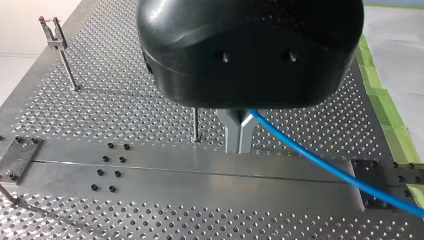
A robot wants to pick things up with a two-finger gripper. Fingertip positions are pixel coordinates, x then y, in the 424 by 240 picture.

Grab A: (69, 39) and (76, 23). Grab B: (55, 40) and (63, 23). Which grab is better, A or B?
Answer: B

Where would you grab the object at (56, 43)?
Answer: [[33, 31], [74, 32]]

